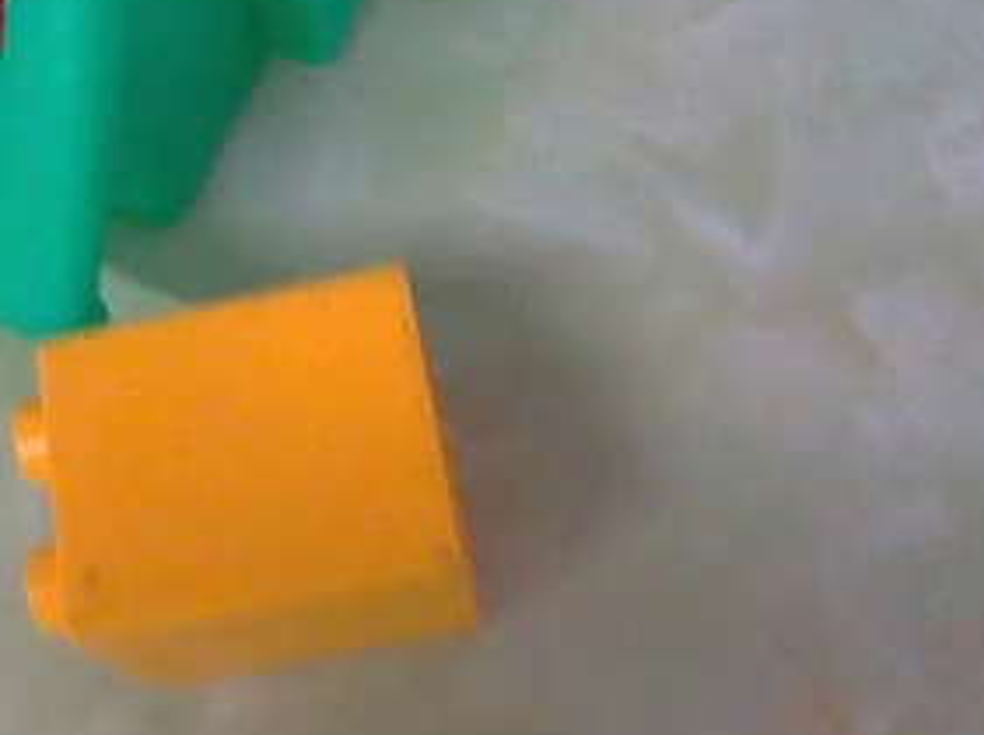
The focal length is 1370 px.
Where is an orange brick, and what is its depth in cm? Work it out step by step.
Location: (250, 470)
Endpoints: (51, 524), (446, 445)
Apparent size = sqrt((446 - 51)^2 + (524 - 445)^2) = 403 px
True size: about 3.9 cm
Depth = focal length * true size / apparent size = 1370 * 3.9 / 403 = 13.3 cm
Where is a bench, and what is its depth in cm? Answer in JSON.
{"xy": [936, 138], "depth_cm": 16.3}
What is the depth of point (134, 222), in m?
0.177
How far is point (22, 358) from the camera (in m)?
0.174
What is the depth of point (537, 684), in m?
0.151
